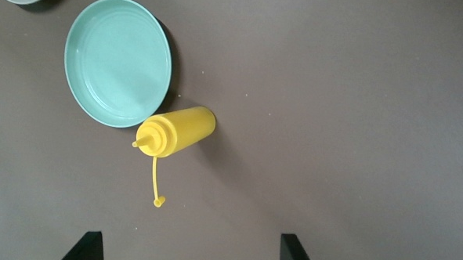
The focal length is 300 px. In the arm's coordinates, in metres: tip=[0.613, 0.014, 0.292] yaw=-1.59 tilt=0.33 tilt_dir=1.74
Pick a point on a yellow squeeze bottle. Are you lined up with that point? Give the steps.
Yellow squeeze bottle: pixel (168, 132)
Where the gripper would land: (269, 137)
Gap right in the picture ~ -0.094 m
Gap up in the picture ~ 0.026 m
Picture right, in the arm's axes = (cos(yaw), sin(yaw)) = (cos(-1.59), sin(-1.59)) = (-0.019, -1.000)
Picture up, in the arm's axes = (-sin(yaw), cos(yaw)) = (1.000, -0.019)
Move = gap right * picture right + gap up * picture up = -0.094 * (-0.019, -1.000) + 0.026 * (1.000, -0.019) = (0.028, 0.094) m
New position = tip + move = (0.613, 0.014) + (0.028, 0.094) = (0.641, 0.108) m
Distance to move = sqrt(0.028**2 + 0.094**2) = 0.098 m
Lined up (within 0.02 m)? 0.098 >= 0.02, so no
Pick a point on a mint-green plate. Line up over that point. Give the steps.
Mint-green plate: pixel (117, 52)
Where the gripper would land: (269, 137)
Gap right in the picture ~ -0.247 m
Gap up in the picture ~ 0.128 m
Picture right, in the arm's axes = (cos(yaw), sin(yaw)) = (cos(-1.59), sin(-1.59)) = (-0.019, -1.000)
Picture up, in the arm's axes = (-sin(yaw), cos(yaw)) = (1.000, -0.019)
Move = gap right * picture right + gap up * picture up = -0.247 * (-0.019, -1.000) + 0.128 * (1.000, -0.019) = (0.133, 0.245) m
New position = tip + move = (0.613, 0.014) + (0.133, 0.245) = (0.746, 0.259) m
Distance to move = sqrt(0.133**2 + 0.245**2) = 0.279 m
Already lined up (within 0.02 m)? 0.279 >= 0.02, so no
